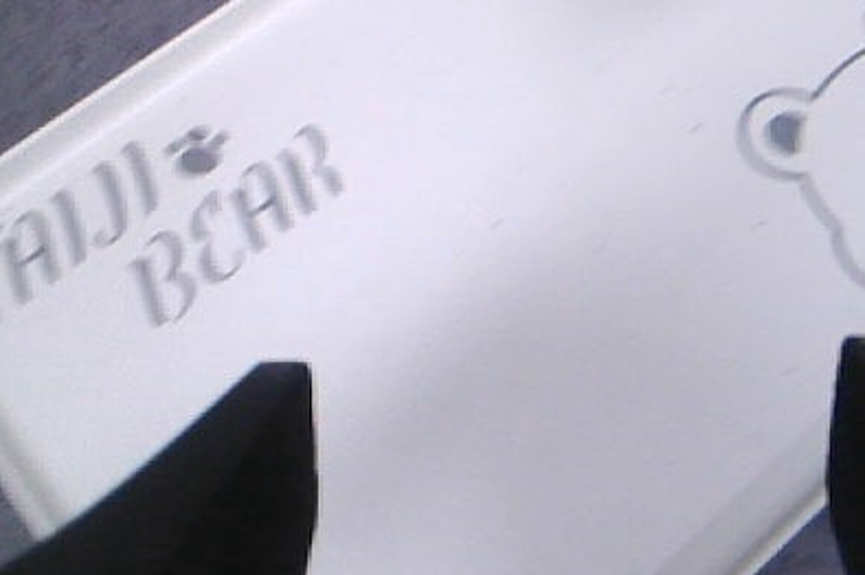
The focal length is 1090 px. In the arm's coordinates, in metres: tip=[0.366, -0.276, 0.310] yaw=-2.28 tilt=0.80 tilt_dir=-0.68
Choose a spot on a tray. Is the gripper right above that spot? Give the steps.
Tray: at (653, 104)
Spot straight below the gripper: (573, 557)
Error right in the image ~ 0.029 m
Error up in the image ~ 0.152 m
Image right, in the arm's axes = (cos(yaw), sin(yaw)) = (cos(-2.28), sin(-2.28)) = (-0.651, -0.759)
Image up, in the arm's axes = (-sin(yaw), cos(yaw)) = (0.759, -0.651)
Move = error right * image right + error up * image up = 0.029 * (-0.651, -0.759) + 0.152 * (0.759, -0.651) = (0.096, -0.121) m
New position = tip + move = (0.366, -0.276) + (0.096, -0.121) = (0.462, -0.397) m
Distance to move = sqrt(0.096**2 + (-0.121)**2) = 0.154 m
Lined up (within 0.02 m)? 0.154 >= 0.02, so no
